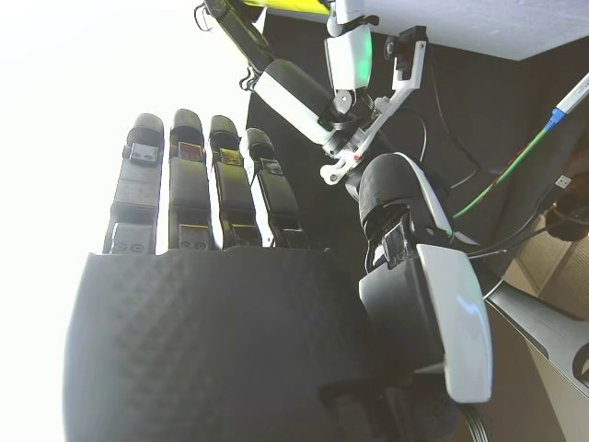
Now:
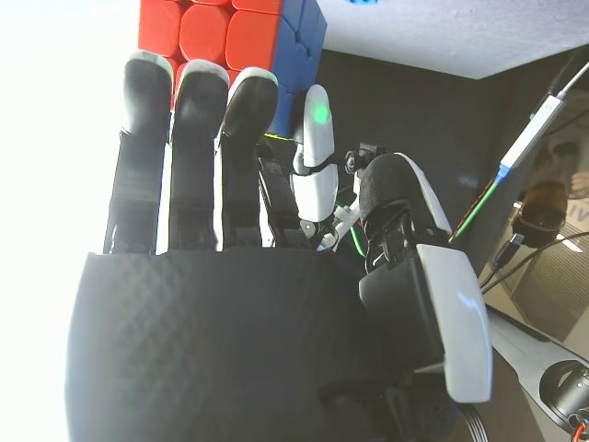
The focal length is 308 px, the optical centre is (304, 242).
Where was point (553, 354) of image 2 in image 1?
[586, 334]
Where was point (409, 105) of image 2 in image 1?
[447, 87]
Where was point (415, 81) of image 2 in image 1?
[454, 63]
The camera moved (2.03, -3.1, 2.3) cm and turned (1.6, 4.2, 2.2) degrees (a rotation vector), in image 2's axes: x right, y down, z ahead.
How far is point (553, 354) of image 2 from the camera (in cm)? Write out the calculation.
In image 1: (586, 334)
Lens distortion: too large to triangulate
Estimated depth ≈ 44.5 cm
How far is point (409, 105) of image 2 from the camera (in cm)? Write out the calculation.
In image 1: (447, 87)
Lens distortion: small
Corrected for the turn = (447, 87) rotated by (-1.6, -4.2, -2.2) degrees = (413, 97)
Shift in y = 97 - 105 = -8 px, too small to triangulate
Estimated depth ≈ 71.3 cm
